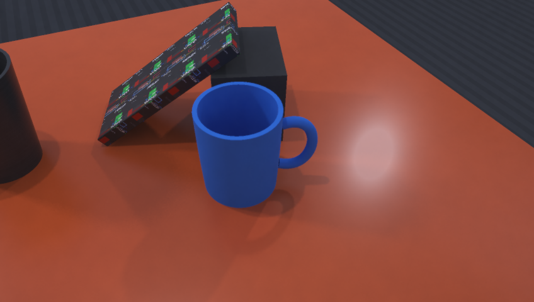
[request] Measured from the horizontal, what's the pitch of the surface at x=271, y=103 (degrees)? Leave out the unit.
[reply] 90
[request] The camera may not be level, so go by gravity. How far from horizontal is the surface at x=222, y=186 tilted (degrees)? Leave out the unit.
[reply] 88
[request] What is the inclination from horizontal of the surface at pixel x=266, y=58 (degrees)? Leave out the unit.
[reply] 0
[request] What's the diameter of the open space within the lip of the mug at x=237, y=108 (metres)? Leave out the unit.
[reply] 0.068
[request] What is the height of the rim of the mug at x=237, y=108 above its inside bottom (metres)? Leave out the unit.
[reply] 0.088
